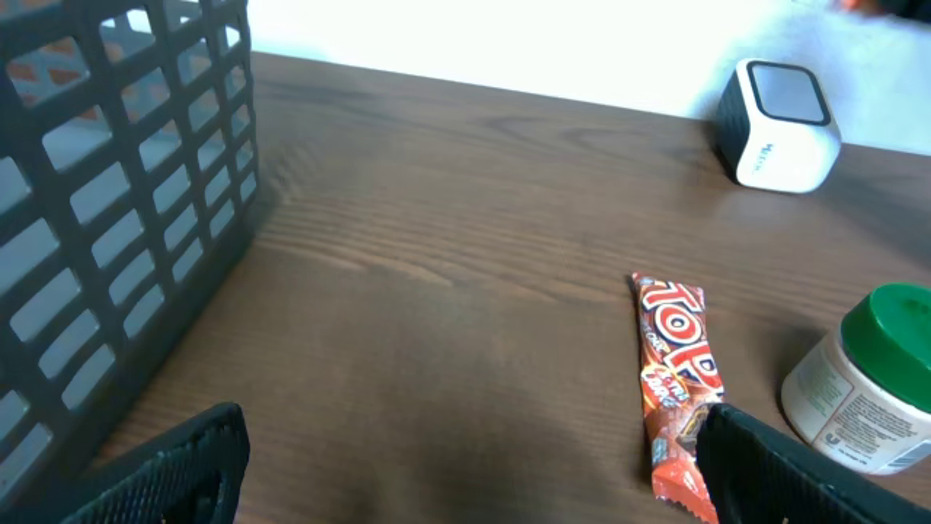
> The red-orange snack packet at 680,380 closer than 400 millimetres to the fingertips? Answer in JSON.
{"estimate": true}
